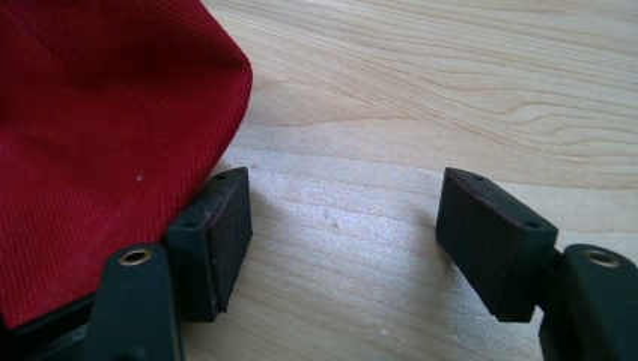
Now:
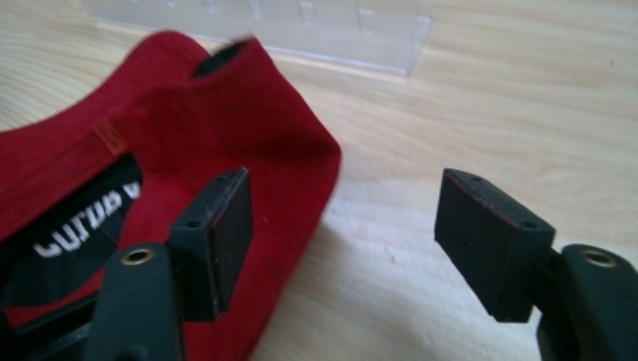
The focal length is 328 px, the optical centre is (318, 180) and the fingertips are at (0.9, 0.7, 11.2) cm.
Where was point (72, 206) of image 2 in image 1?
out of view
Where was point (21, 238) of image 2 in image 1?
out of view
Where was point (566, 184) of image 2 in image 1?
[537, 122]
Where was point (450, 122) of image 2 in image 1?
[402, 53]
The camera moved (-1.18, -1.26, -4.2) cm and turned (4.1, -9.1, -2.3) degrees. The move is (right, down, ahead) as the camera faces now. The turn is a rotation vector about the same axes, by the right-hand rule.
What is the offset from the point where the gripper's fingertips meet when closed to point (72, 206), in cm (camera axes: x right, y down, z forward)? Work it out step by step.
Same point in image 1: out of view, so can't triangulate
Depth by eye: about 17.5 cm
Right of the camera = (x - centre x) * depth / focal length = (72 - 318) * 17.5 / 328 = -13.1 cm
Down from the camera = (y - centre y) * depth / focal length = (206 - 180) * 17.5 / 328 = 1.4 cm
From the fingertips = (right, down, depth) - fingertips = (-13.1, 1.4, 17.5) - (0.9, 0.7, 11.2) = (-14.0, 0.7, 6.3) cm
Would the fingertips close on that exact spot? no
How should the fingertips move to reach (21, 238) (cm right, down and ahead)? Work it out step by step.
Same point in image 1: out of view, so can't triangulate
Depth by eye: about 16.8 cm
Right of the camera = (x - centre x) * depth / focal length = (21 - 318) * 16.8 / 328 = -15.2 cm
Down from the camera = (y - centre y) * depth / focal length = (238 - 180) * 16.8 / 328 = 3.0 cm
From the fingertips = (right, down, depth) - fingertips = (-15.2, 3.0, 16.8) - (0.9, 0.7, 11.2) = (-16.1, 2.3, 5.6) cm
Would the fingertips close on that exact spot? no
